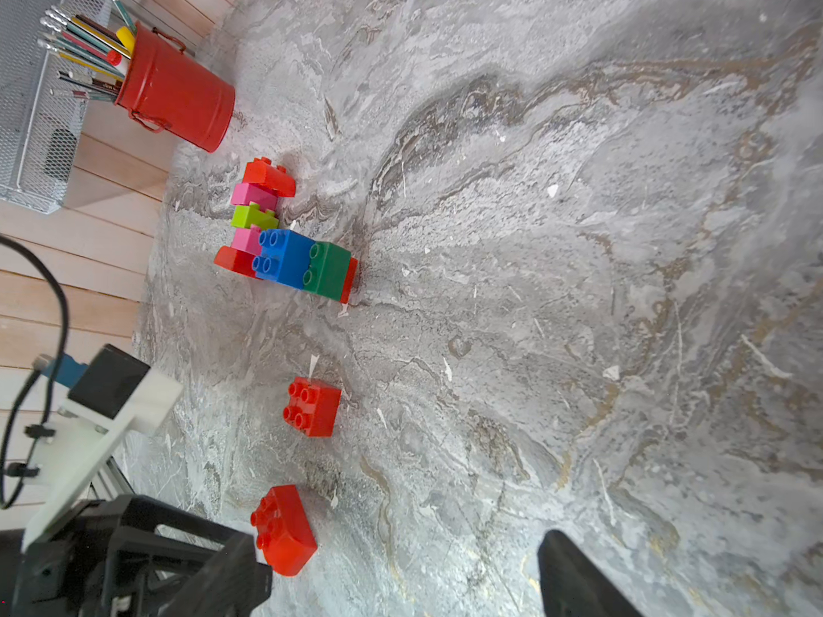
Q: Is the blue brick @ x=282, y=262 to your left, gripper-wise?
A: Yes
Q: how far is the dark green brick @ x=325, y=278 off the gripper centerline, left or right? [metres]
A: Left: 0.051 metres
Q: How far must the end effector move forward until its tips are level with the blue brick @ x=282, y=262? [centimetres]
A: Roughly 17.6 centimetres
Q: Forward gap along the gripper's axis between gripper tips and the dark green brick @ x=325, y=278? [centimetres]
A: Roughly 17.5 centimetres
